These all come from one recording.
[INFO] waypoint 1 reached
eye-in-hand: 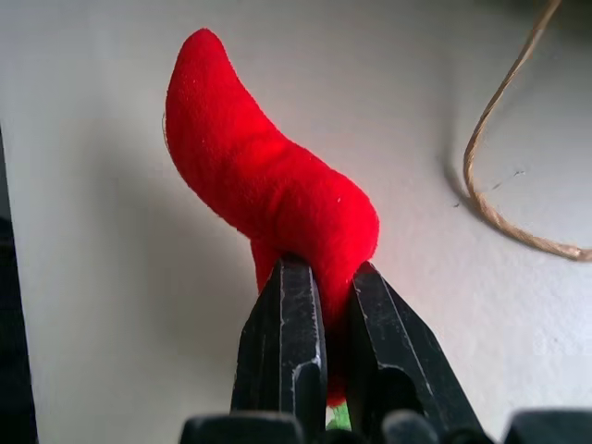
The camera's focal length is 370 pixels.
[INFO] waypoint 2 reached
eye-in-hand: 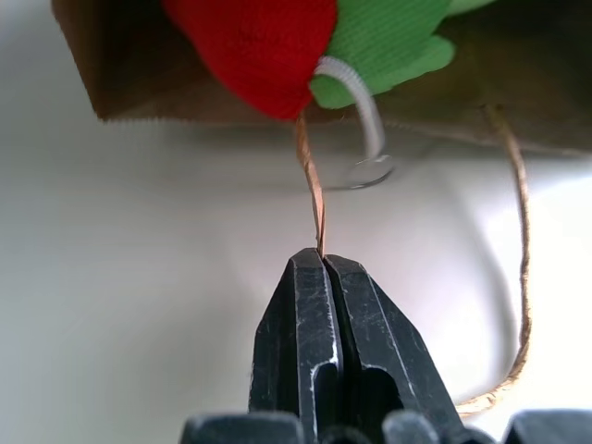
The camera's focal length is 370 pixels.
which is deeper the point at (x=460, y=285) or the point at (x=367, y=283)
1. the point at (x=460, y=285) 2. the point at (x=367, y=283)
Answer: 1
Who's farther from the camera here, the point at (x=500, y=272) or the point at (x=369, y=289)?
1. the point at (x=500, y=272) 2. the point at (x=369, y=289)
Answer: 1
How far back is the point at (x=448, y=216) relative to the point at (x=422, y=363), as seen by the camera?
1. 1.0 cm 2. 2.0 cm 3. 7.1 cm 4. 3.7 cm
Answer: 3
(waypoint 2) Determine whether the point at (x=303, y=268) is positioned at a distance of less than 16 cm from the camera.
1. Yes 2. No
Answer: 1
